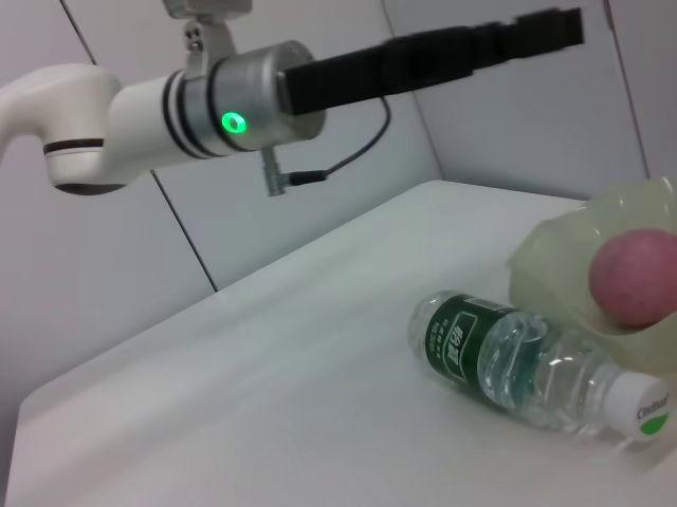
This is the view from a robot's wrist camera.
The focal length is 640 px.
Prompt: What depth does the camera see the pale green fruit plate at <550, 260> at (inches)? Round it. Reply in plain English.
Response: From the lens, the pale green fruit plate at <550, 260> is about 19 in away.

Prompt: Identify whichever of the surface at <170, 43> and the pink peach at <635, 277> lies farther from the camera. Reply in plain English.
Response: Between the surface at <170, 43> and the pink peach at <635, 277>, the greater distance from the camera belongs to the surface at <170, 43>.

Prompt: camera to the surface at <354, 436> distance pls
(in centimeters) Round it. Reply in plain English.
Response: The camera is separated from the surface at <354, 436> by 44 cm.

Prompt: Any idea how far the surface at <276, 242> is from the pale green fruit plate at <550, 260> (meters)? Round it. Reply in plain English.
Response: A straight line from the surface at <276, 242> to the pale green fruit plate at <550, 260> would be 0.47 m long.

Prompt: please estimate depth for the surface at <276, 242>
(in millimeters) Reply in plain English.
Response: The camera is separated from the surface at <276, 242> by 873 mm.

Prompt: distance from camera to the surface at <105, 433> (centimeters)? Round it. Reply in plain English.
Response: The distance between the lens and the surface at <105, 433> is 59 cm.

